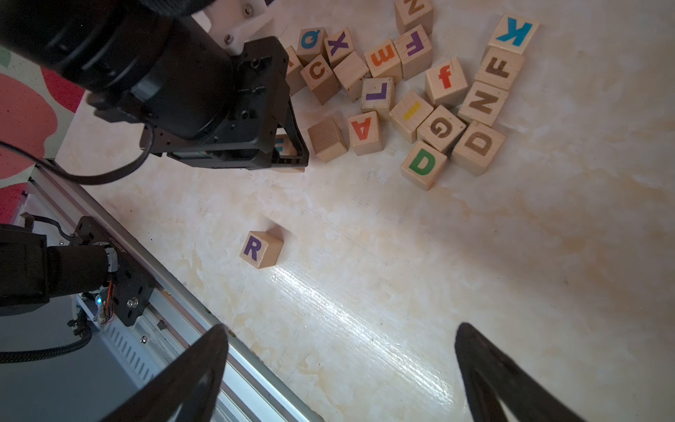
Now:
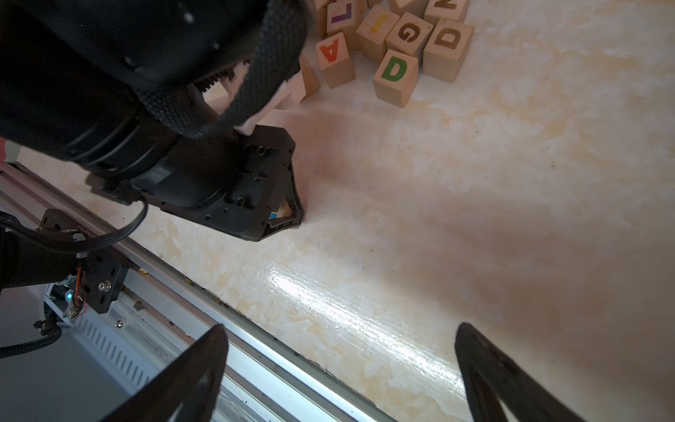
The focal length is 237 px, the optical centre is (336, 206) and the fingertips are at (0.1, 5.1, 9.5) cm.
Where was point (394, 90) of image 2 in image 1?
[419, 181]
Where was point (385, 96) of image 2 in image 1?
[410, 179]
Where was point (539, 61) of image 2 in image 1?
[567, 173]
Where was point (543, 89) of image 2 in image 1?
[567, 203]
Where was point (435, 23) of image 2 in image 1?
[468, 124]
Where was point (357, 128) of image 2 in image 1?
[379, 200]
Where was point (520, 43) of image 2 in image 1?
[551, 150]
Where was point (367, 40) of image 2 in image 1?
[399, 125]
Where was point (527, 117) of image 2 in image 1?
[547, 227]
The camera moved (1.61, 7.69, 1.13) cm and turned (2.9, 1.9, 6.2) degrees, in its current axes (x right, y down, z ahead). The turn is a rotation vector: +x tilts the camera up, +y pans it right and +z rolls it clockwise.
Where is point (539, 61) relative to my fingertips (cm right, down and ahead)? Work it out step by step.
In image 1: (567, 173)
Lens distortion: small, but non-square pixels can throw off triangulation
Estimated depth ≈ 19.9 cm
Right of the camera ≈ 17.1 cm
Down from the camera ≈ -11.4 cm
From the fingertips = (right, down, depth) − fingertips = (17.1, -11.4, 19.9) − (0.1, 5.1, 9.5) = (17.0, -16.5, 10.4) cm
Would the fingertips close on that exact spot? no
